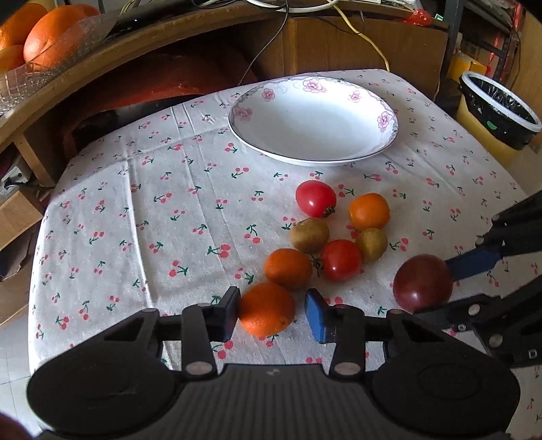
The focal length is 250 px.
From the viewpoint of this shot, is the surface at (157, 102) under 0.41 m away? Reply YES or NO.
YES
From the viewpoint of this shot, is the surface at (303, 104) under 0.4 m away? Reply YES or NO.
YES
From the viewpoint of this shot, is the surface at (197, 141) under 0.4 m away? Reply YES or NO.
YES
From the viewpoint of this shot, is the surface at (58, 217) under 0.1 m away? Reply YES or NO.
NO
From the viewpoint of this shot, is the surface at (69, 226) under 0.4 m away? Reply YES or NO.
YES
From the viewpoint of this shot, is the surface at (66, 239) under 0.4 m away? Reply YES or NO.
YES
